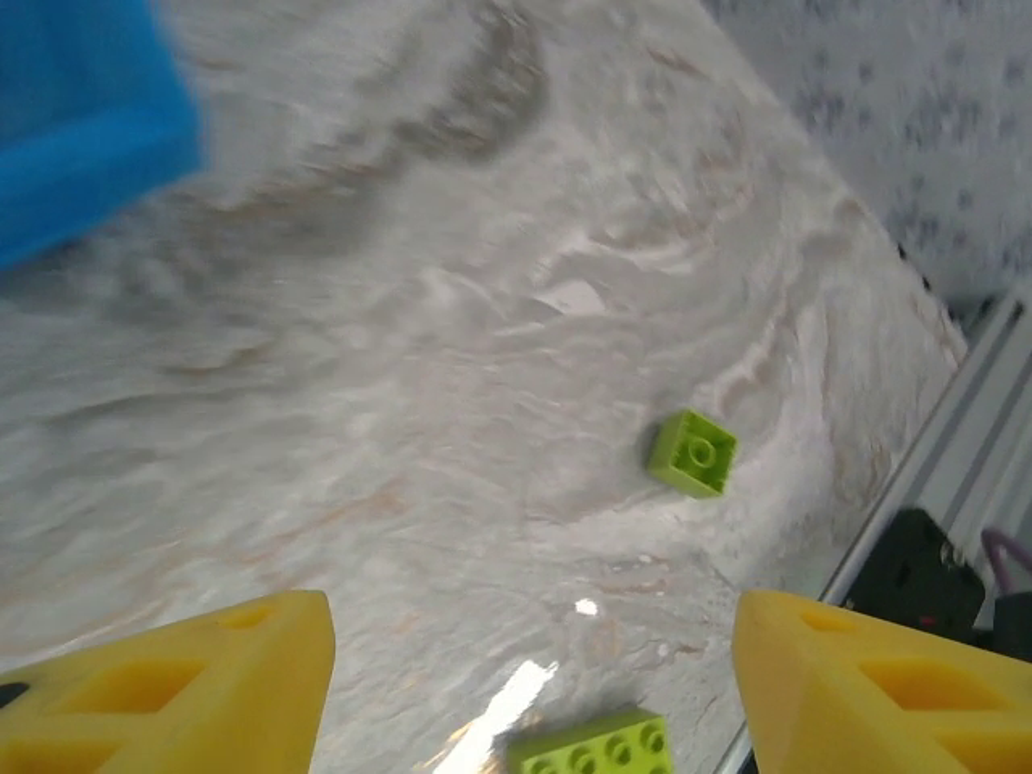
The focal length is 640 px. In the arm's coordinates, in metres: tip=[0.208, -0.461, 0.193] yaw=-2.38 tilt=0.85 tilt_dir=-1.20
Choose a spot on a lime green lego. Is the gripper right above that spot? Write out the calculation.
Lime green lego: pixel (624, 742)
Where the gripper would land: (359, 609)
Offset right in the image ≈ 0.103 m
Offset up in the image ≈ -0.050 m
Image right, in the arm's axes = (cos(yaw), sin(yaw)) = (cos(-2.38), sin(-2.38)) = (-0.724, -0.690)
Image up, in the arm's axes = (-sin(yaw), cos(yaw)) = (0.690, -0.724)
Move = offset right × image right + offset up × image up = 0.103 × (-0.724, -0.690) + (-0.050) × (0.690, -0.724) = (-0.109, -0.035) m
New position = tip + move = (0.208, -0.461) + (-0.109, -0.035) = (0.099, -0.496) m
Distance to move = √((-0.109)² + (-0.035)²) = 0.114 m
Lined up (within 0.02 m)? 0.114 ≥ 0.02, so no
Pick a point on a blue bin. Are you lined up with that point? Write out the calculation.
Blue bin: pixel (76, 165)
Where the gripper would land: (359, 609)
Offset right in the image ≈ -0.106 m
Offset up in the image ≈ 0.130 m
Image right, in the arm's axes = (cos(yaw), sin(yaw)) = (cos(-2.38), sin(-2.38)) = (-0.724, -0.690)
Image up, in the arm's axes = (-sin(yaw), cos(yaw)) = (0.690, -0.724)
Move = offset right × image right + offset up × image up = -0.106 × (-0.724, -0.690) + 0.130 × (0.690, -0.724) = (0.166, -0.021) m
New position = tip + move = (0.208, -0.461) + (0.166, -0.021) = (0.374, -0.482) m
Distance to move = √(0.166² + (-0.021)²) = 0.167 m
Lined up (within 0.02 m)? 0.167 ≥ 0.02, so no
